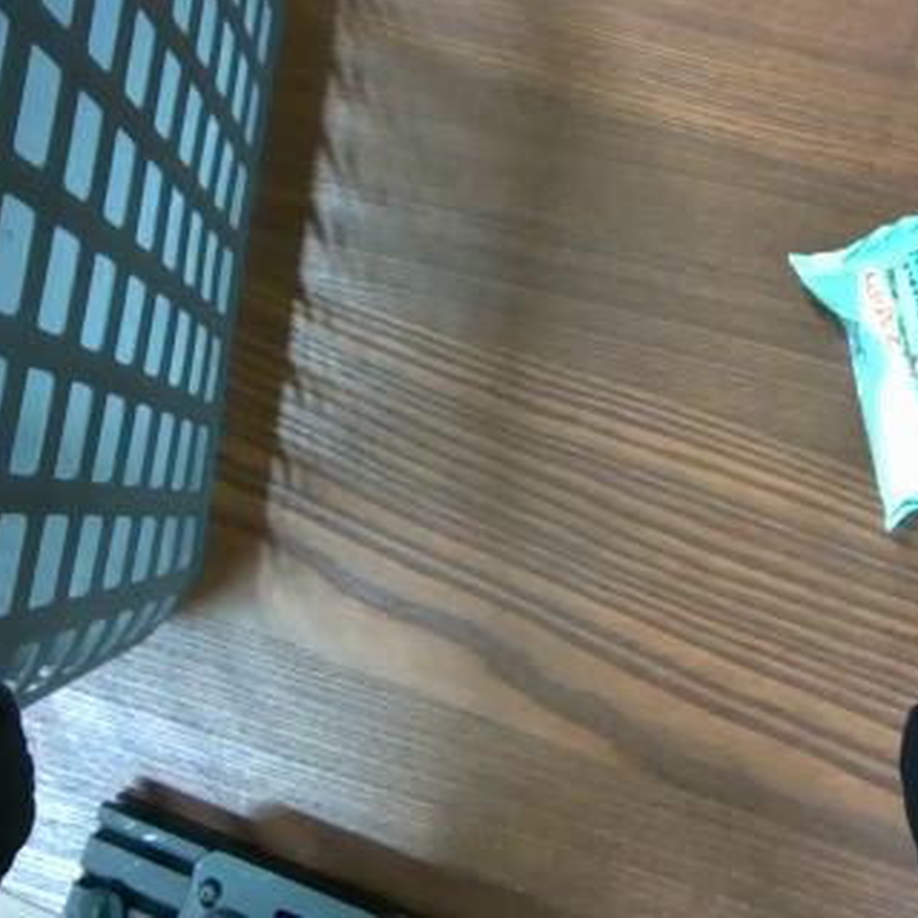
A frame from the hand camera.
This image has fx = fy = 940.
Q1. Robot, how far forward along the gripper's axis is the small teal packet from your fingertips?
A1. Around 27.5 cm.

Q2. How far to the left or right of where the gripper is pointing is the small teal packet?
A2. 16.8 cm right.

